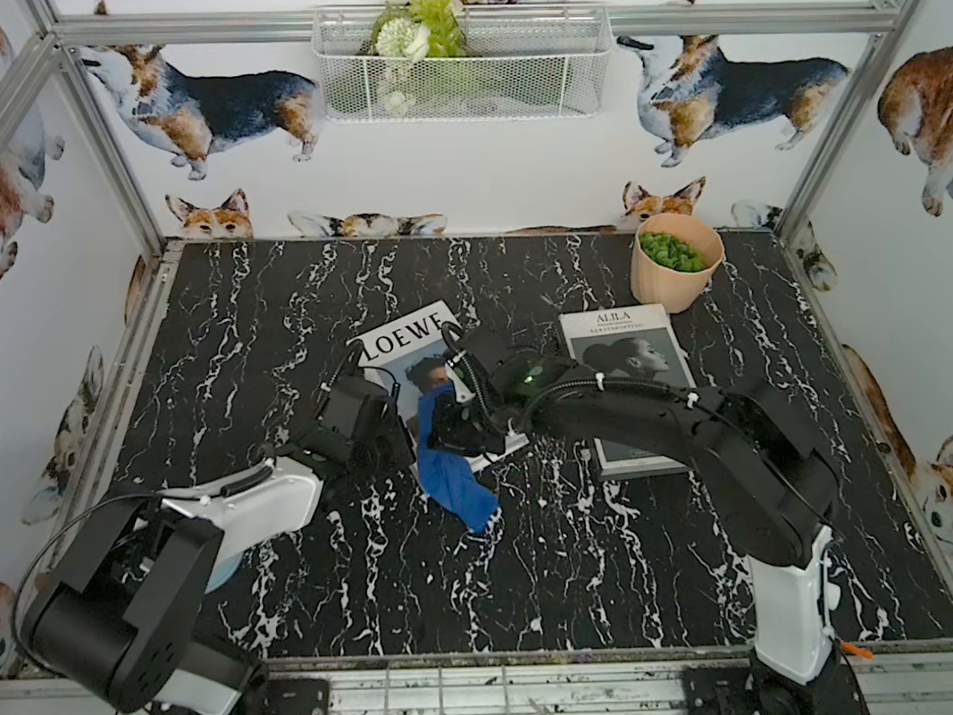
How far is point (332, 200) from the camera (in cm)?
123.2
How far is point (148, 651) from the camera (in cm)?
43.6
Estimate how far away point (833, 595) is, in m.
0.801
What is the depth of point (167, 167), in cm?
114.4
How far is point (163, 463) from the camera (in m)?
0.956
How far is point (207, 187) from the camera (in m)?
1.184
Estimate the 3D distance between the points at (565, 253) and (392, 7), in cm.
53.6
